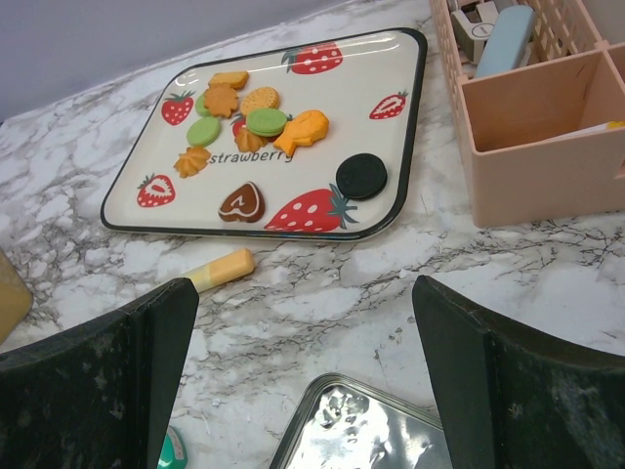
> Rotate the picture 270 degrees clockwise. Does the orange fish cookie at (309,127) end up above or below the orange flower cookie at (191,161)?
above
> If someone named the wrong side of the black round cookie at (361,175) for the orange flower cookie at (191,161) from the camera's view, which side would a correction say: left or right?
left
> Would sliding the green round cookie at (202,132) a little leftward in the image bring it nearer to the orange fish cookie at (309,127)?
no
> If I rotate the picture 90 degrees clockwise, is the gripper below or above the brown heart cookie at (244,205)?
below
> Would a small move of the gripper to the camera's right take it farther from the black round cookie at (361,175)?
no
